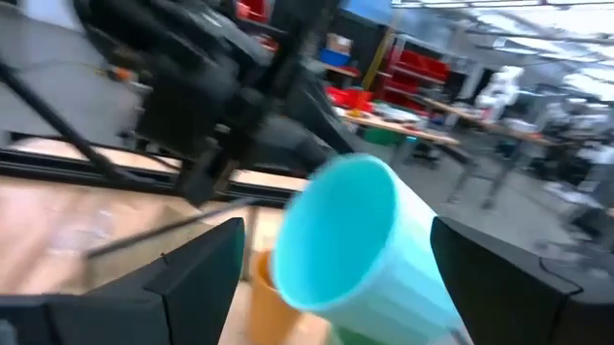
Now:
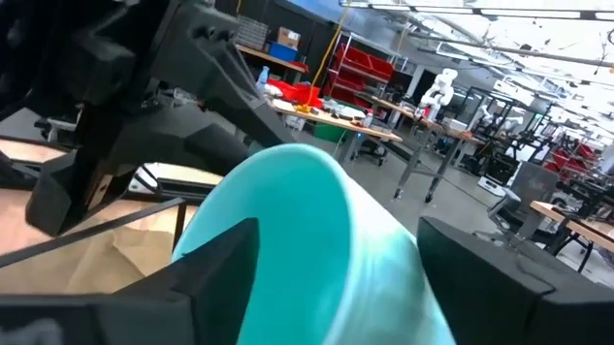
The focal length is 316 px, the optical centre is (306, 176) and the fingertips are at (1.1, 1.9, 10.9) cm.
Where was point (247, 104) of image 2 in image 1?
[330, 124]
